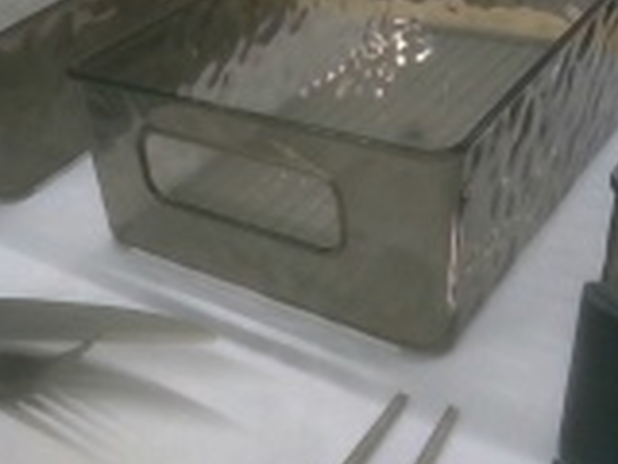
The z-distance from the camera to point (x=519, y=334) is twenty-nine centimetres.
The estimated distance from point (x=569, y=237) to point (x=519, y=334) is six centimetres.
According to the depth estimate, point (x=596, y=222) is thirty-four centimetres from the camera.
